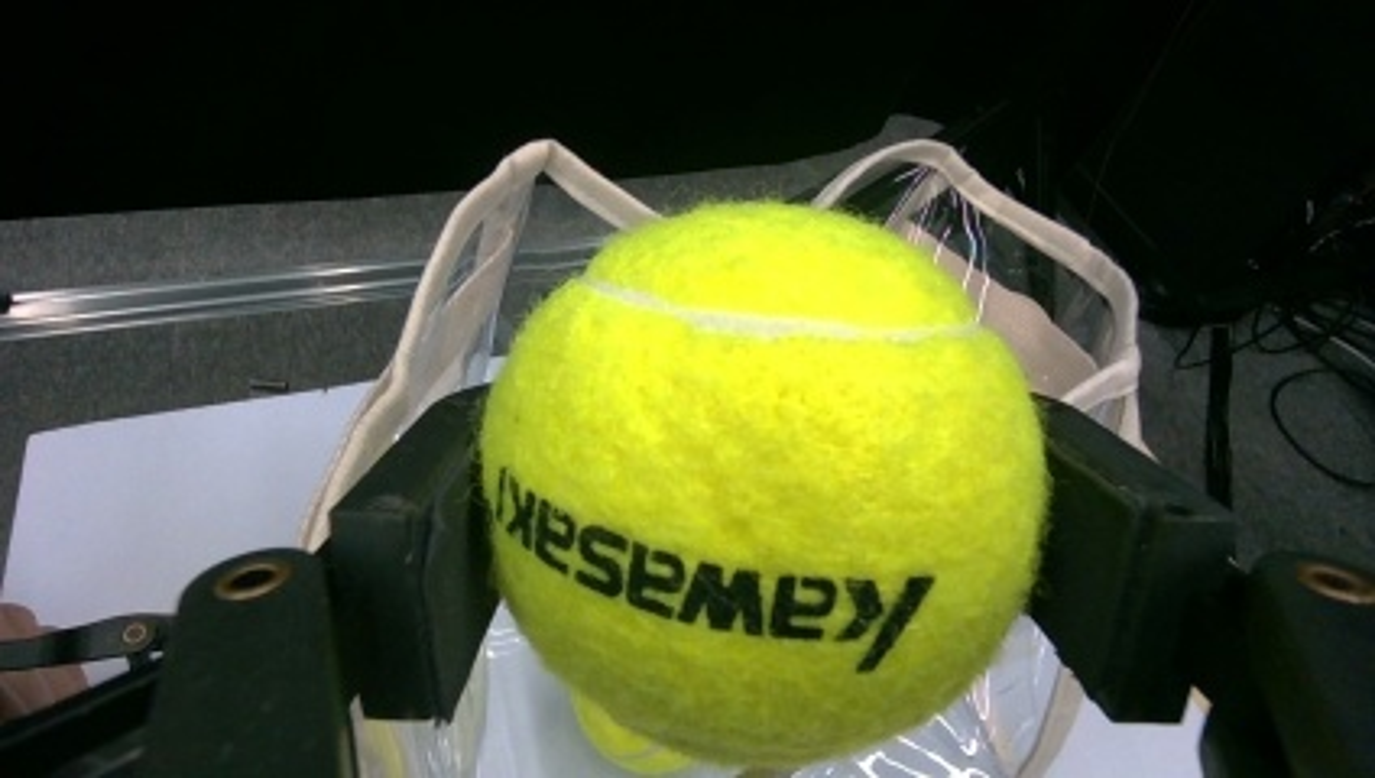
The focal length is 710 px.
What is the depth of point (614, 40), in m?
1.126
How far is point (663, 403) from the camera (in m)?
0.064
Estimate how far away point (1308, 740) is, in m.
0.052
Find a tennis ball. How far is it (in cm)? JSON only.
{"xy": [766, 491], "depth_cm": 6.2}
